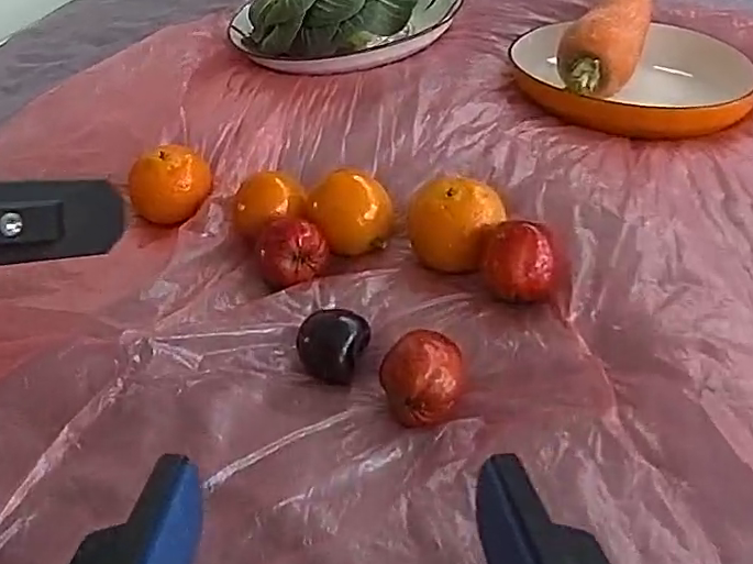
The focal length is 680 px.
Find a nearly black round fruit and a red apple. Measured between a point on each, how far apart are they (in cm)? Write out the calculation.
Nearly black round fruit: pixel (331, 336), depth ≈ 25.6 cm
Red apple: pixel (422, 377), depth ≈ 22.9 cm
Offset in the image plane ≈ 3.4 cm
Depth offset = 25.6 - 22.9 = 2.7 cm
Total distance = √(offset in the image plane² + depth offset²) = √(3.4² + 2.7²) = 4.3 cm
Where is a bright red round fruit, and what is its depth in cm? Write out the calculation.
Position in the image: (520, 267)
Opposite edges: (519, 220), (519, 302)
Size in pixels = 302 - 220 = 82 px
Real size ≈ 3.3 cm
Distance from the camera = focal length · real size / size in pixels = 680 · 3.3 / 82 = 27.4 cm
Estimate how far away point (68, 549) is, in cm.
21.0
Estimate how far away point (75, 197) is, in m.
0.153
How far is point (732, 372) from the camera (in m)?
0.215
